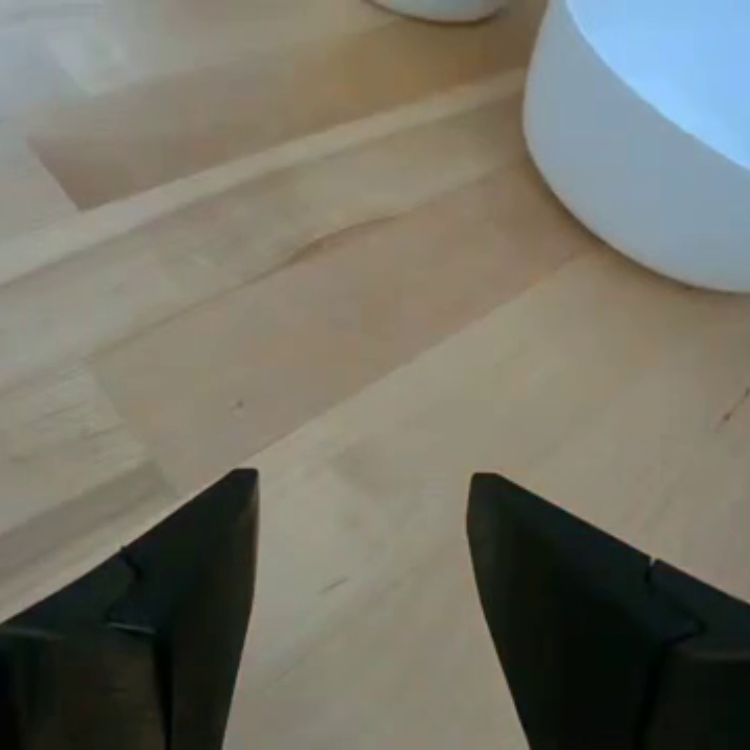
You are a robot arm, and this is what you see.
[INFO] lateral correction for the white bowl at (x=740, y=86): 0.185 m to the right.
[INFO] the white bowl at (x=740, y=86) forward offset from the fingertips along the tool axis: 0.227 m.
[INFO] Up or down in image to aim the gripper at the white bowl at (x=740, y=86): Up.
